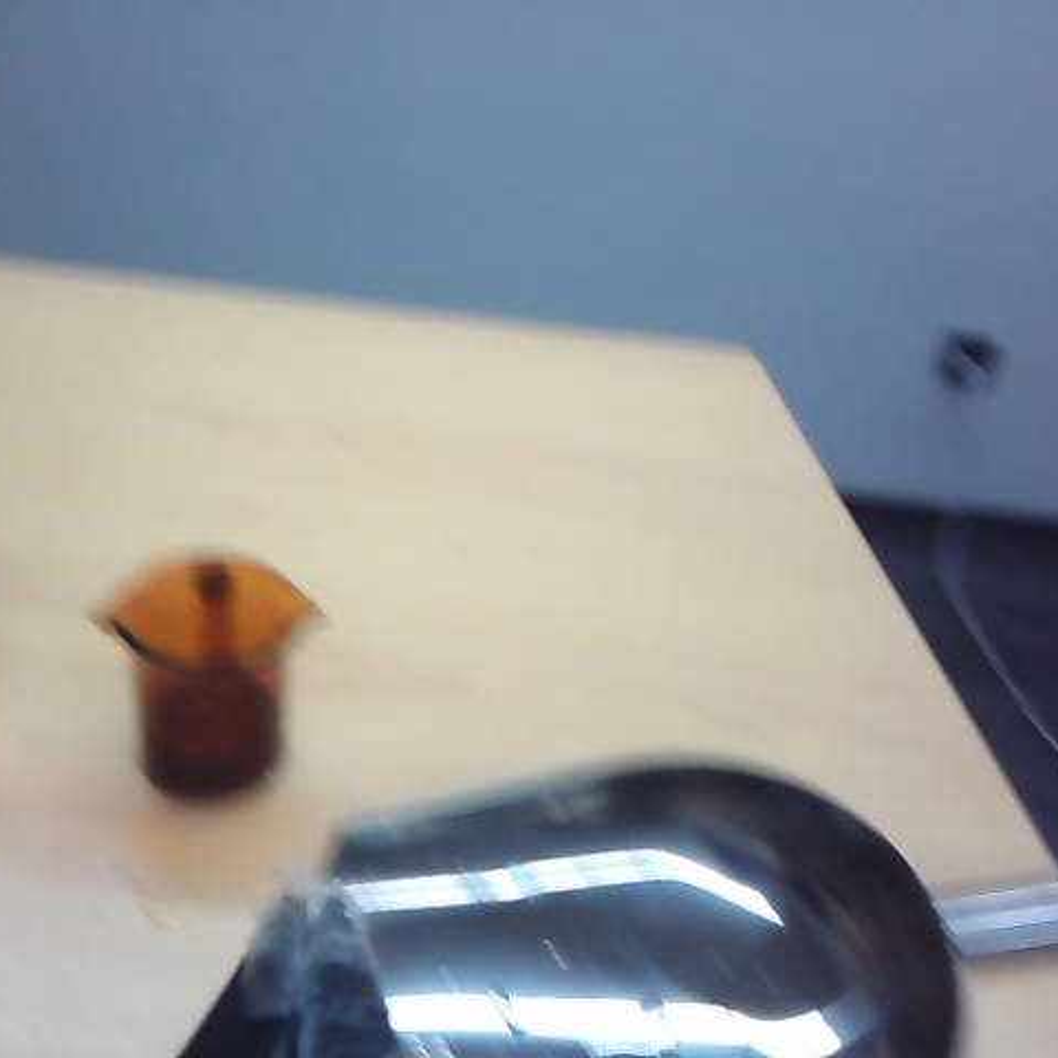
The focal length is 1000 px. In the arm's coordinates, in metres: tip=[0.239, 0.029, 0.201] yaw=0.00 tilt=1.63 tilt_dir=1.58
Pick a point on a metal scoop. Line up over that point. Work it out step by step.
Metal scoop: at (662, 924)
Where the gripper would land: below the image
Offset right in the image ~ 0.093 m
Offset up in the image ~ 0.139 m
Image right, in the arm's axes = (cos(yaw), sin(yaw)) = (cos(0.00), sin(0.00)) = (1.000, 0.000)
Image up, in the arm's axes = (-sin(yaw), cos(yaw)) = (0.000, 1.000)
Move = offset right * image right + offset up * image up = 0.093 * (1.000, 0.000) + 0.139 * (0.000, 1.000) = (0.093, 0.139) m
New position = tip + move = (0.239, 0.029) + (0.093, 0.139) = (0.332, 0.168) m
Length of the move = sqrt(0.093**2 + 0.139**2) = 0.167 m
Already lined up (within 0.02 m)? 0.167 >= 0.02, so no
